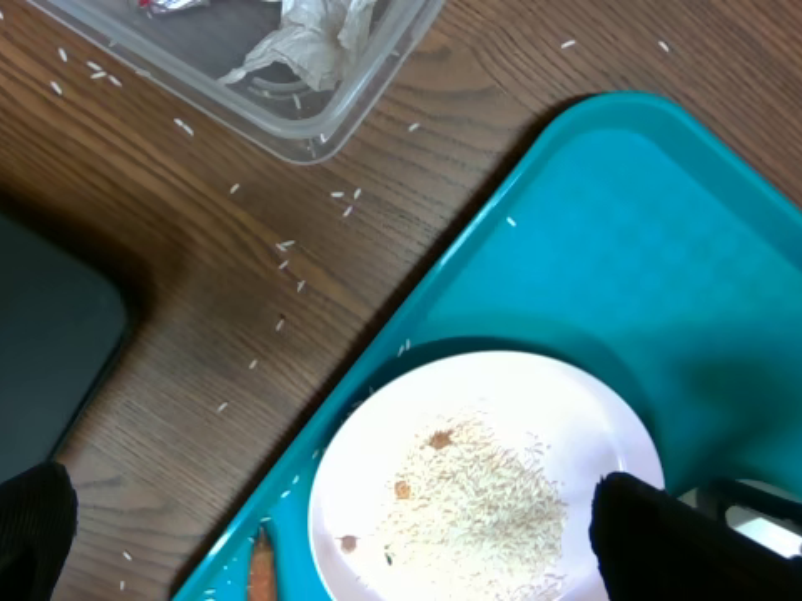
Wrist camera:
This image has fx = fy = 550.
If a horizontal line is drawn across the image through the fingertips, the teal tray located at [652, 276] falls above it.
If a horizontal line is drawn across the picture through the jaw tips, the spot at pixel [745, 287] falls above it.
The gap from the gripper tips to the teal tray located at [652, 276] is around 250 millimeters.
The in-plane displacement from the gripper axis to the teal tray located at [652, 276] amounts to 164 millimeters right and 38 millimeters down.
